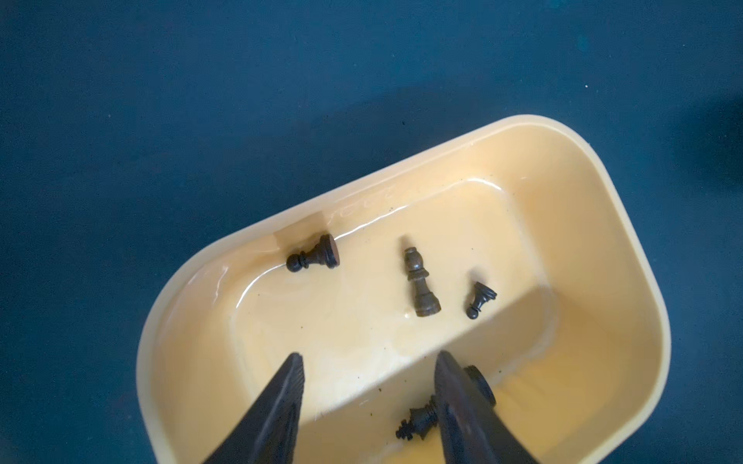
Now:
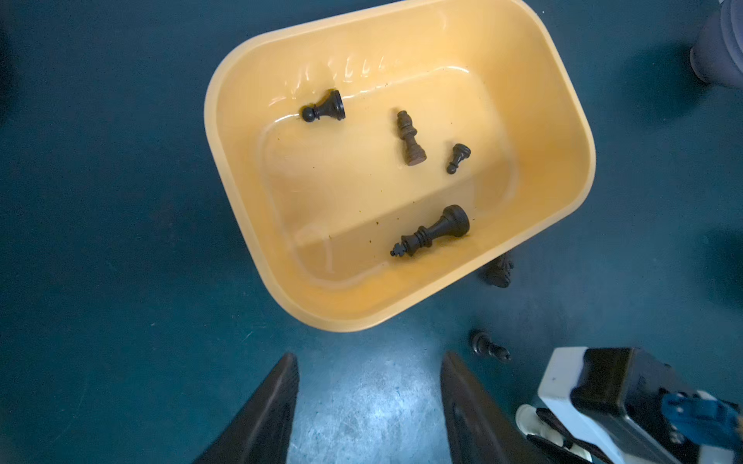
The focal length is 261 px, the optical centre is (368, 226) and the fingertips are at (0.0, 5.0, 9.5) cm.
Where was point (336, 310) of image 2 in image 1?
out of view
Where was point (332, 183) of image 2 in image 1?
[324, 345]
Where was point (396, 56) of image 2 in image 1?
[406, 186]
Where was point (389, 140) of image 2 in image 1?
[395, 280]
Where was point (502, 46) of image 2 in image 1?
[539, 166]
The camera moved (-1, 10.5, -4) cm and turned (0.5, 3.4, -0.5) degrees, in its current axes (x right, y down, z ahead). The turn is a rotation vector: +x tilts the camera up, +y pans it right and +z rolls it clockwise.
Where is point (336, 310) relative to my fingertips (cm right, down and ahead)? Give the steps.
In image 1: out of view, so can't triangulate
Estimated depth ≈ 15.5 cm
Right of the camera ≈ -1.9 cm
Down from the camera ≈ 4.7 cm
Offset = (right, down, depth) - fingertips = (-1.9, 4.7, 15.5) - (0.0, 5.0, 9.5) = (-1.9, -0.3, 6.0) cm
Between the fingers? no
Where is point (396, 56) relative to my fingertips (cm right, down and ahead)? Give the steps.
In image 1: (406, 186)
Lens distortion: small
Corrected for the turn = (406, 186) rotated by (-0.5, -3.4, 0.5) degrees = (391, 189)
Disparity in y = 189 - 56 = 133 px
Pixels from centre = 189 - 226 = -37 px
Depth = (focal length · move down - pixels from centre · move ahead) / disparity = (261 · 10.5 - (-37) · (-4)) / 133 = (2740.5 - 148) / 133 = 2592.5 / 133 = 19.5 cm
Right of the camera ≈ 2.1 cm
Down from the camera ≈ -11.9 cm
Offset = (right, down, depth) - fingertips = (2.1, -11.9, 19.5) - (0.0, 5.0, 9.5) = (2.1, -16.9, 10.0) cm
Between the fingers? no
